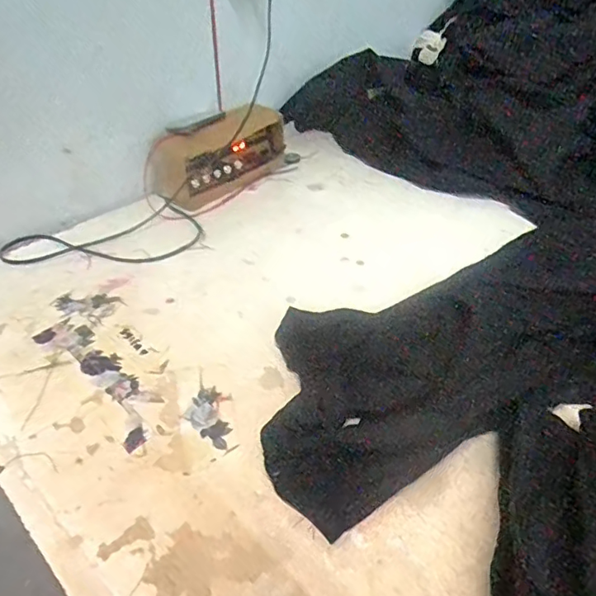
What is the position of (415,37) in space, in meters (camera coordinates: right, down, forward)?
(0.213, -0.471, 0.955)

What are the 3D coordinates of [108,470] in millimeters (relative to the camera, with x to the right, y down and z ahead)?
(-143, 130, 400)

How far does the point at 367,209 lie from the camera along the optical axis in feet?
2.202

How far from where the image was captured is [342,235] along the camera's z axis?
2.085 feet

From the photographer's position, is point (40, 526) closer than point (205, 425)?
Yes

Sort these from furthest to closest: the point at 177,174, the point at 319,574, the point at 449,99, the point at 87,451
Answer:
the point at 449,99 → the point at 177,174 → the point at 87,451 → the point at 319,574

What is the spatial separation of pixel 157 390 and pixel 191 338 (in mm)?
67

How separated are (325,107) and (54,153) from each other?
1.382 feet

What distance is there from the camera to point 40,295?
1.828ft

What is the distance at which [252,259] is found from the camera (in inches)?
23.38

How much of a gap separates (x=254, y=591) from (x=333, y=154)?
61.5cm

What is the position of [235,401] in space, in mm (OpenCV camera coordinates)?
(-52, 87, 443)

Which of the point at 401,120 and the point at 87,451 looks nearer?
the point at 87,451

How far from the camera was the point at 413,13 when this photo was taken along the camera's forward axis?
0.924 metres

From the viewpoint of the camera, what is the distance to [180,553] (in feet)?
1.145

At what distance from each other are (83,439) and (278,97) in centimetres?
57.1

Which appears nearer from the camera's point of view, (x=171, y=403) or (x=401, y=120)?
(x=171, y=403)

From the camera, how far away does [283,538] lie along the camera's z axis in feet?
1.166

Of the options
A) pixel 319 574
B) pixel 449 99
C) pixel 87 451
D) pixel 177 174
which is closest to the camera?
pixel 319 574

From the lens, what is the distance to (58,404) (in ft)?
1.463

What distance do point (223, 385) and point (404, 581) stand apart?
20.9 cm

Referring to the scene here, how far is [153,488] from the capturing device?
38.4 centimetres

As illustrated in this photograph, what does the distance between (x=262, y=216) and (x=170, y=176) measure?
123mm
